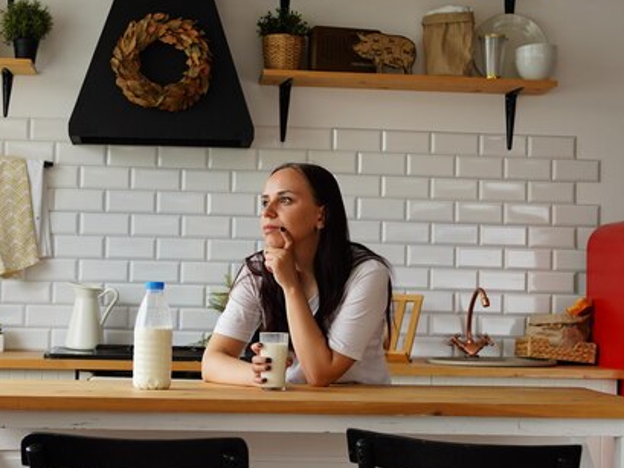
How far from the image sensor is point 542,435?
104 inches

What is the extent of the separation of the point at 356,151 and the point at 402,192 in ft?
0.87

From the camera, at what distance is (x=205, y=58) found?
473 centimetres

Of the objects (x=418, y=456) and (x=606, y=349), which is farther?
(x=606, y=349)

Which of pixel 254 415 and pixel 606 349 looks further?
pixel 606 349

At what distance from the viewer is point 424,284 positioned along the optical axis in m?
5.16

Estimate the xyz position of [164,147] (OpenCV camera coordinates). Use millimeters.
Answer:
(-622, -366, 5024)

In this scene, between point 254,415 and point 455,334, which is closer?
point 254,415

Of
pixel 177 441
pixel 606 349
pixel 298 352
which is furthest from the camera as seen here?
pixel 606 349

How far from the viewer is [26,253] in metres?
4.91

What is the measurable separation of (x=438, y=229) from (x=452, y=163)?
290 millimetres

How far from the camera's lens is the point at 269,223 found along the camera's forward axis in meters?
3.02

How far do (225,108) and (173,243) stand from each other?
2.08ft

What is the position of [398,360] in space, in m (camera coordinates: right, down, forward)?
(0.34, 0.49, 4.65)

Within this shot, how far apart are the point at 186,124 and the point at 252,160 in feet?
1.33

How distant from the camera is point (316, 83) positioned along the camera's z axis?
505 centimetres

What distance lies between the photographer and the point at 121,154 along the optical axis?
5014 millimetres

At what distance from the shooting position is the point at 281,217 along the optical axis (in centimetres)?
305

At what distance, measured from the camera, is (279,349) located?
8.96 ft

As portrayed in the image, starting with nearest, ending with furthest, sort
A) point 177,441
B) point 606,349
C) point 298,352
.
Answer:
point 177,441 → point 298,352 → point 606,349

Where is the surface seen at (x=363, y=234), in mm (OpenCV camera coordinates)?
(222, 0, 5155)

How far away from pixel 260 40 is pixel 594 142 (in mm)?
1529

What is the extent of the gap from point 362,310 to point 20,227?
2.35m
